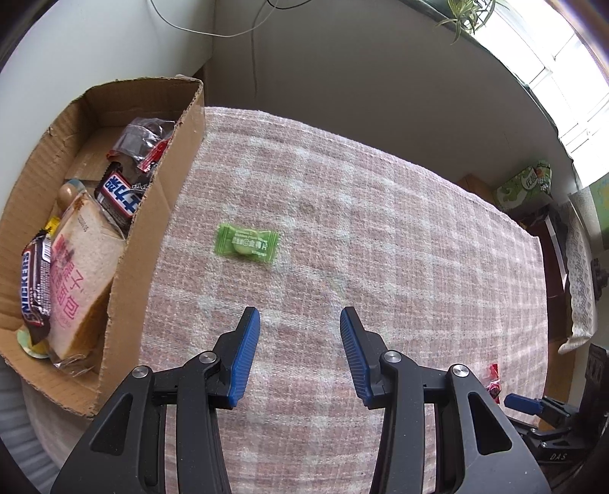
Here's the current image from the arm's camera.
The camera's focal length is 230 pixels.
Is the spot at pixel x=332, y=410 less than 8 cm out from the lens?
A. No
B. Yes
A
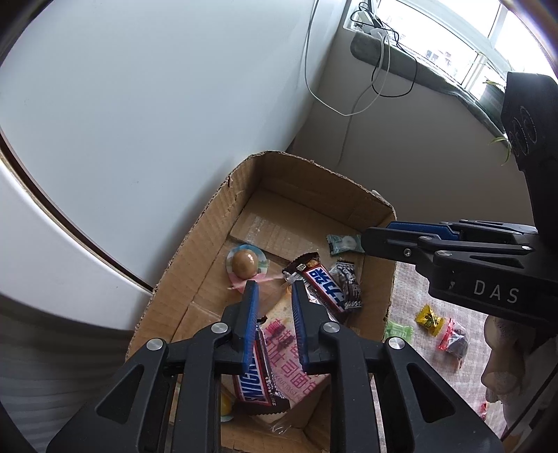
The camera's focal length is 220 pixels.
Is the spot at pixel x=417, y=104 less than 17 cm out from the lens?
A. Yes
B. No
B
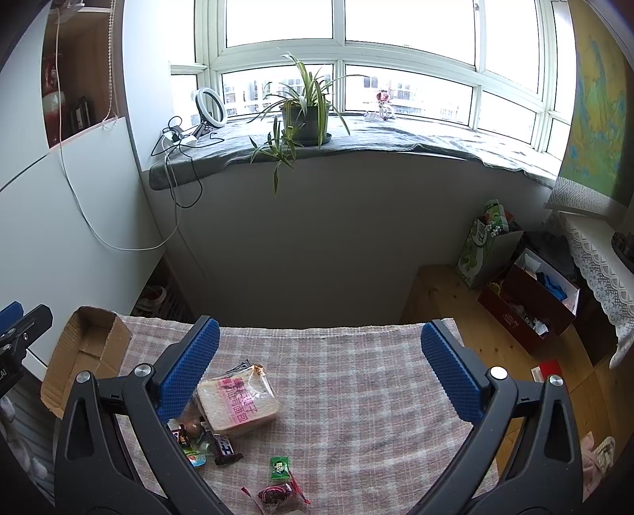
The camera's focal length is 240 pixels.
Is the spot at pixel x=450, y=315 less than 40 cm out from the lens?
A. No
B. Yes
A
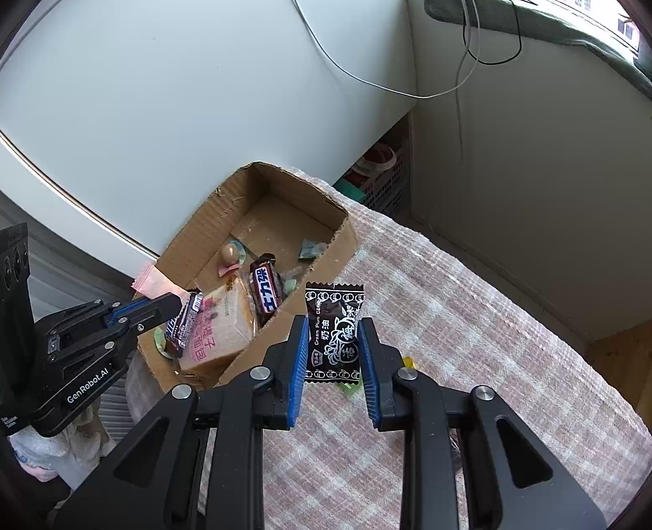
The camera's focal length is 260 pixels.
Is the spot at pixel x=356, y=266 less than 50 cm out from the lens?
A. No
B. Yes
B
